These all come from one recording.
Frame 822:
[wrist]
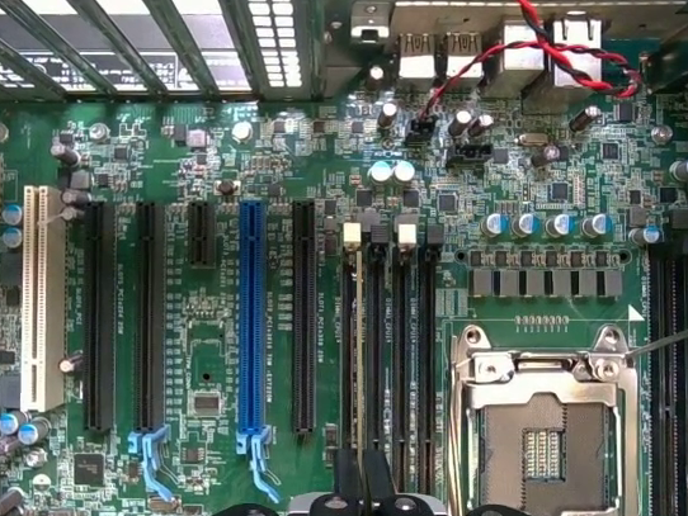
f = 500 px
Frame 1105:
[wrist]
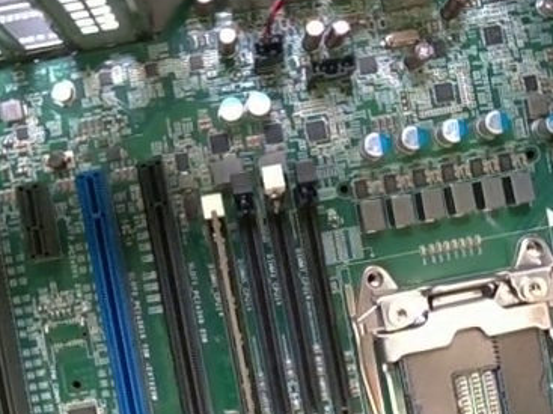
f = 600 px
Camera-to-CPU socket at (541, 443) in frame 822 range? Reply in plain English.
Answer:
The picture puts the CPU socket at (541, 443) in frame 822 at a depth of 19.9cm.
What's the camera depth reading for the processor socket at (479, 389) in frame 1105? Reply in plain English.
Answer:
The processor socket at (479, 389) in frame 1105 appears at a camera distance of 20.6cm.
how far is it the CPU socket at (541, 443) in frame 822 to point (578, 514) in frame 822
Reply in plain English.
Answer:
Measured in 3D, the distance from the CPU socket at (541, 443) in frame 822 to point (578, 514) in frame 822 is 3.1cm.
